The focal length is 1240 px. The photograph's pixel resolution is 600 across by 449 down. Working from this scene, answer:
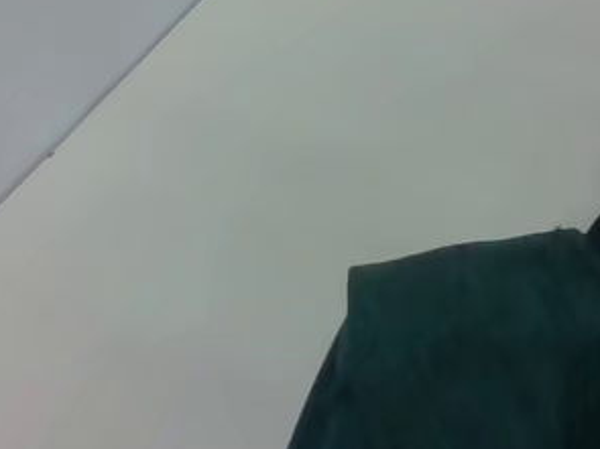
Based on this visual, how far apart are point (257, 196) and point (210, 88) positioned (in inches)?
2.78

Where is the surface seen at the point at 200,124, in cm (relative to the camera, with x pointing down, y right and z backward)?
(-4.3, -4.3, -53.2)

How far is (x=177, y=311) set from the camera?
46.6 centimetres

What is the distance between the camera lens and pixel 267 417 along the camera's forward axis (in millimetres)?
429

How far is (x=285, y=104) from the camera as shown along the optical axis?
20.94 inches

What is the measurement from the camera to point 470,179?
48.8 centimetres

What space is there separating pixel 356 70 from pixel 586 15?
0.102 metres

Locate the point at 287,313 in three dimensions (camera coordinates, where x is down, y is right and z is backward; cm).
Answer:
(3.3, -0.5, -45.8)

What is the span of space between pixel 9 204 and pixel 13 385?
0.304ft

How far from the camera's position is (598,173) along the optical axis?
47.9cm

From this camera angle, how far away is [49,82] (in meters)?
0.516

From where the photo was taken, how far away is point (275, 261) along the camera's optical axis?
475mm

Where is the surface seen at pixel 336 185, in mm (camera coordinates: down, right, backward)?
(-16, 15, -496)

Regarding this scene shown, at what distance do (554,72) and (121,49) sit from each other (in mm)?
188

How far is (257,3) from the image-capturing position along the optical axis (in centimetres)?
58.0

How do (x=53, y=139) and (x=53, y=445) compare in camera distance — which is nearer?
(x=53, y=445)

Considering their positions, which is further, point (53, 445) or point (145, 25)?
point (145, 25)

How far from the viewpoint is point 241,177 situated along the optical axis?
0.507 meters

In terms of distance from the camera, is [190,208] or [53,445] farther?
[190,208]

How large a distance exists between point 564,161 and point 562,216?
0.029 metres

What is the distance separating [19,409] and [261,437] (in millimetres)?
91
